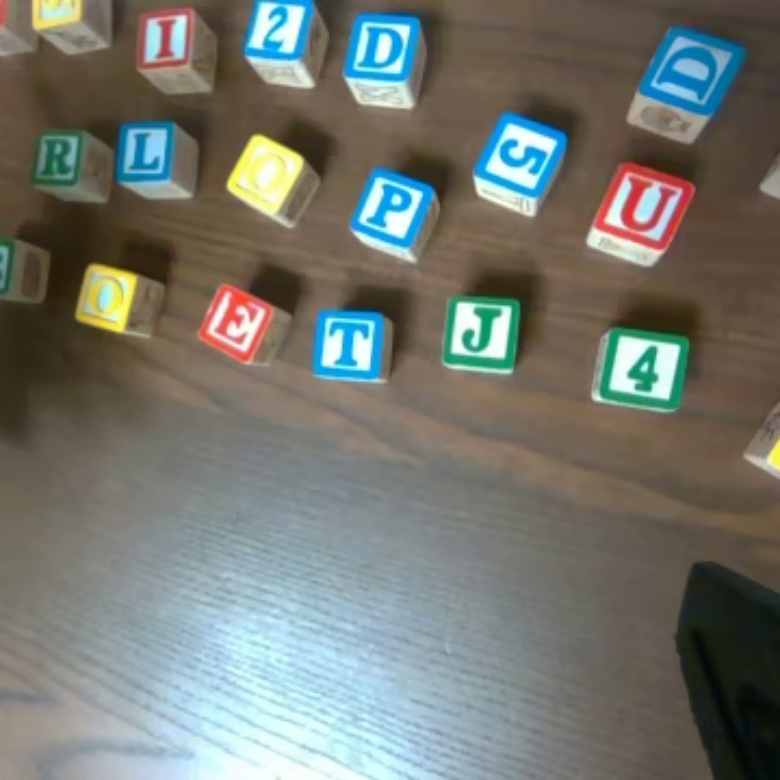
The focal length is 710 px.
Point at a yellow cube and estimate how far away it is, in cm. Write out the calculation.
Location: (120, 295)
Edges: (80, 291), (158, 310)
Size in pixels = √((158 - 80)² + (310 - 291)²) = 80 px
Actual size ≈ 4.0 cm
Depth = focal length × actual size / size in pixels = 710 × 4.0 / 80 = 35.5 cm
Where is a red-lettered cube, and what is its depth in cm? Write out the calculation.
Location: (245, 326)
Edges: (208, 310), (280, 345)
Size in pixels = √((280 - 208)² + (345 - 310)²) = 80 px
Actual size ≈ 3.9 cm
Depth = focal length × actual size / size in pixels = 710 × 3.9 / 80 = 34.6 cm
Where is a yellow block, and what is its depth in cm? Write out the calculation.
Location: (269, 165)
Edges: (250, 204), (281, 145)
Size in pixels = √((281 - 250)² + (204 - 145)²) = 67 px
Actual size ≈ 3.1 cm
Depth = focal length × actual size / size in pixels = 710 × 3.1 / 67 = 32.9 cm
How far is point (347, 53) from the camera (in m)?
0.35
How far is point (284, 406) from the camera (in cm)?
35.5
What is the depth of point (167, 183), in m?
0.35
